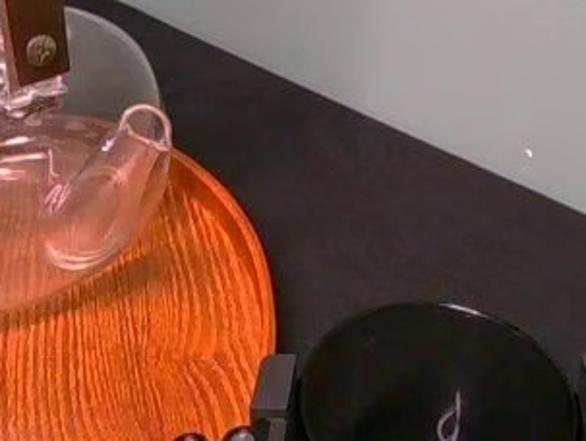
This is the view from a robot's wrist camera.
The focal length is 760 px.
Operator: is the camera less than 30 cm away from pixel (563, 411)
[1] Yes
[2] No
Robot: 1
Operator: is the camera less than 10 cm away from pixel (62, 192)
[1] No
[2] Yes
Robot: 1
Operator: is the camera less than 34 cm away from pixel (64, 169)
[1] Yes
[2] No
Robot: 1
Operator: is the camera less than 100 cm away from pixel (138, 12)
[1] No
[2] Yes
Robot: 2
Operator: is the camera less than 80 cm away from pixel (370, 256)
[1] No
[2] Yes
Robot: 2
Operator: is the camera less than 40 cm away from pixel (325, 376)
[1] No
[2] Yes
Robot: 2
